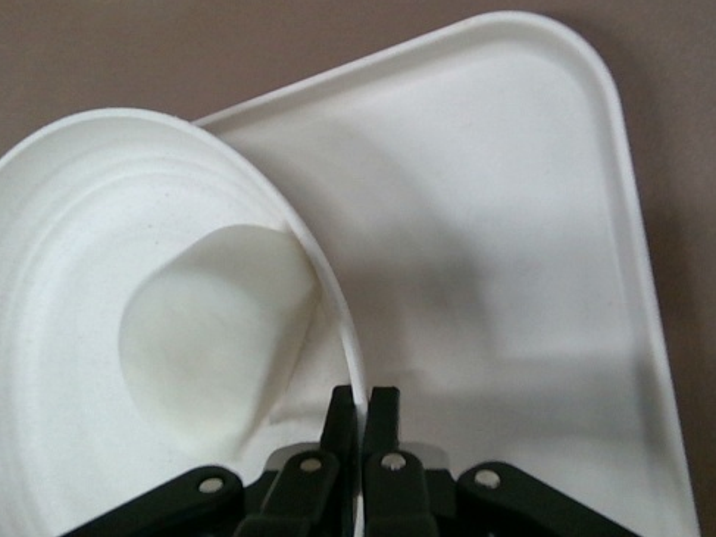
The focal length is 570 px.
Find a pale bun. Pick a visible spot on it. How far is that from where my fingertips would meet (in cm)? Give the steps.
Where the fingertips would meet: pixel (366, 418), depth ≈ 16.4 cm
Pale bun: pixel (210, 327), depth ≈ 16.6 cm
Ahead = object depth - fingertip depth = 16.6 - 16.4 = 0.2 cm
Right of the fingertips ≈ -4.6 cm
Down from the fingertips ≈ -2.6 cm
Total distance = √(ahead² + right² + down²) = √(0.2² + (-4.6)² + (-2.6)²) = 5.3 cm
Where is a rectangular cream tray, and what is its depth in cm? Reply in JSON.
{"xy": [518, 237], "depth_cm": 16.5}
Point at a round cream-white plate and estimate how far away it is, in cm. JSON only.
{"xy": [34, 296], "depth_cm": 22.7}
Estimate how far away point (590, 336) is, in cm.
15.6
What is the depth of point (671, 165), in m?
0.15
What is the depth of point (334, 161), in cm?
19.6
